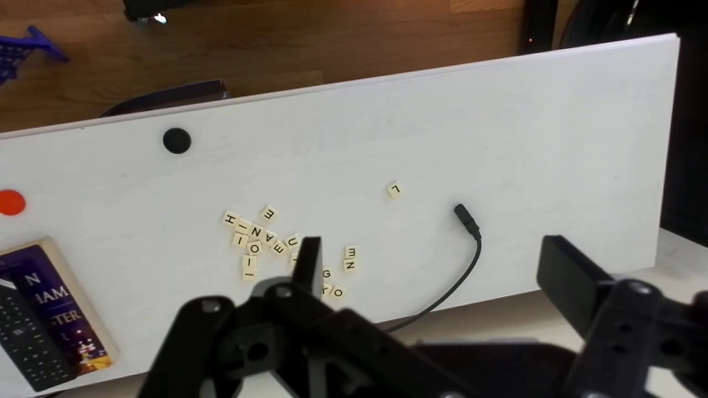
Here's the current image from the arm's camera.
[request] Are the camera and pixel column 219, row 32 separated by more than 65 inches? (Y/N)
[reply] N
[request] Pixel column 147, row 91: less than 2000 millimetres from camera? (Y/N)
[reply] Y
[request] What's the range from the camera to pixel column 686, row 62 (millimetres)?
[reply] Pixel column 686, row 62 sits about 923 millimetres away.
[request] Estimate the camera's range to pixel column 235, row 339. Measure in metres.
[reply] Estimated at 0.108 metres.
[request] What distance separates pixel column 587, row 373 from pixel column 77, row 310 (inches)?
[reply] Somewhere around 24.3 inches.
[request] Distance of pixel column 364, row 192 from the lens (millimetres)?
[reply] It's about 559 millimetres away.
